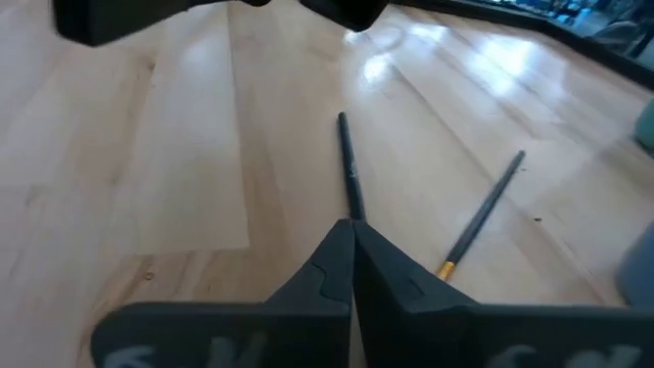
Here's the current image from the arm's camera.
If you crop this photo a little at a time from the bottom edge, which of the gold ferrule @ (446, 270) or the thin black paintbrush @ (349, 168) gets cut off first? the gold ferrule
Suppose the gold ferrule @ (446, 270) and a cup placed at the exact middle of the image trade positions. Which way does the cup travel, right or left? right
